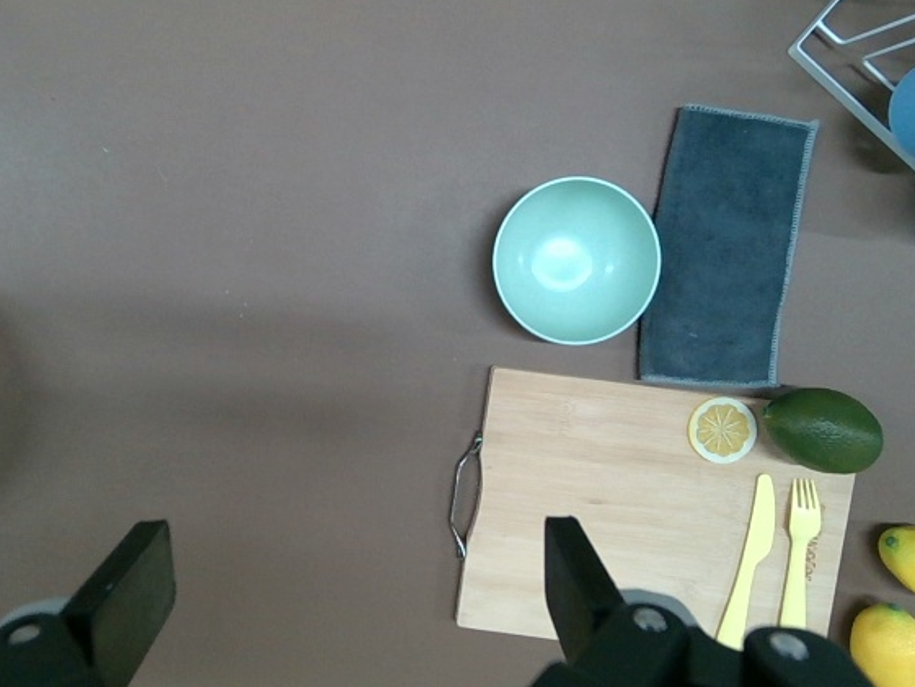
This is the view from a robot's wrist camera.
fingertip approach distance the pale grained wooden board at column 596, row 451 (inches) = 14.7
the pale grained wooden board lateral position vs fingertips (inches) = right by 7.2
